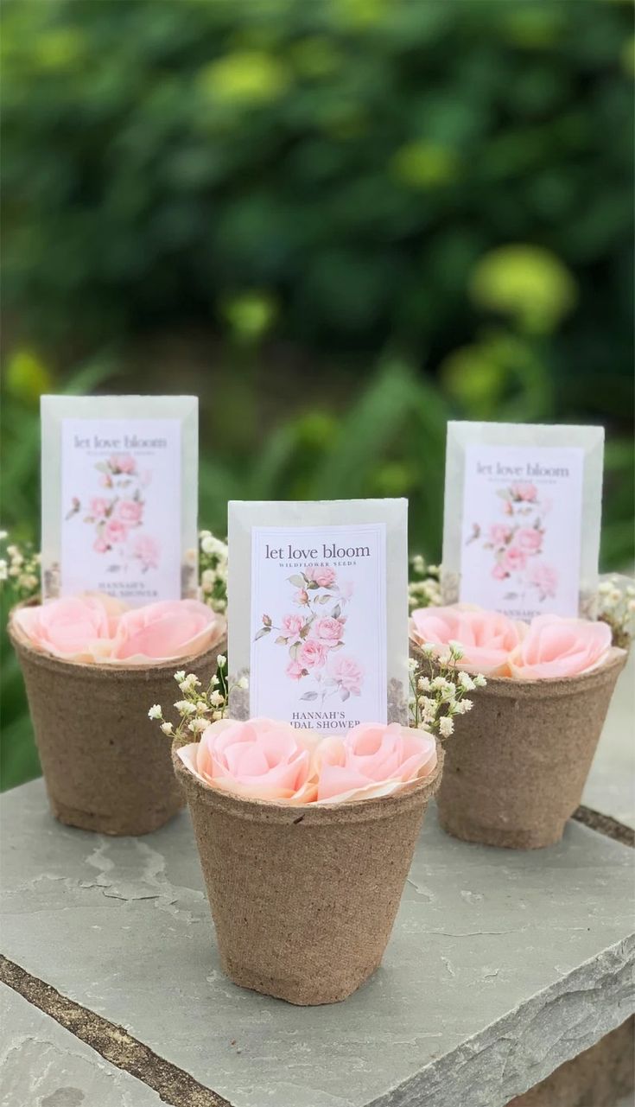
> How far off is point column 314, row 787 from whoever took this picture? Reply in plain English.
In camera coordinates, point column 314, row 787 has a depth of 59.1 centimetres.
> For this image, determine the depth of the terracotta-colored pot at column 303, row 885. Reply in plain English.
The distance between the lens and the terracotta-colored pot at column 303, row 885 is 59.8 centimetres.
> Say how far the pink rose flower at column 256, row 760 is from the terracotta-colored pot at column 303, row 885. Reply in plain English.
distance from the pink rose flower at column 256, row 760 to the terracotta-colored pot at column 303, row 885 is roughly 4.0 centimetres
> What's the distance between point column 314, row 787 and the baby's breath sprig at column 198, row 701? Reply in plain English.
From point column 314, row 787 to the baby's breath sprig at column 198, row 701 it is 5.2 centimetres.
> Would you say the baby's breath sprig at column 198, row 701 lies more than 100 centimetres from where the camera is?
no
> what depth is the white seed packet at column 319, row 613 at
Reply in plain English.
The white seed packet at column 319, row 613 is at a depth of 62.2 centimetres.
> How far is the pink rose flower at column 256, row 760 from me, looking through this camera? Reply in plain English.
The z-distance from the camera to the pink rose flower at column 256, row 760 is 59.7 centimetres.
